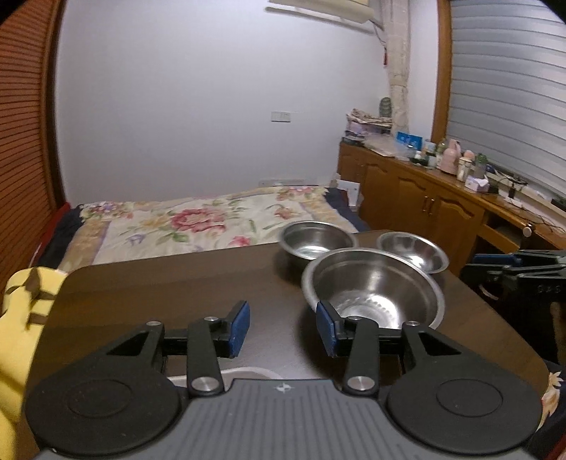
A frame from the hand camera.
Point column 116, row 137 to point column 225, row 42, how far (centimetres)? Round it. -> About 115 cm.
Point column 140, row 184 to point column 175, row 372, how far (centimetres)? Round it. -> About 210 cm.
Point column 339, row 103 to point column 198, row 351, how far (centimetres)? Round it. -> About 250 cm.
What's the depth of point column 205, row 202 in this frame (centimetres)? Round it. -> Its depth is about 139 cm.
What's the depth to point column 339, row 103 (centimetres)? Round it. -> Looks like 213 cm.
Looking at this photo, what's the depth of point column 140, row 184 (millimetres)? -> It's roughly 1910 mm from the lens.
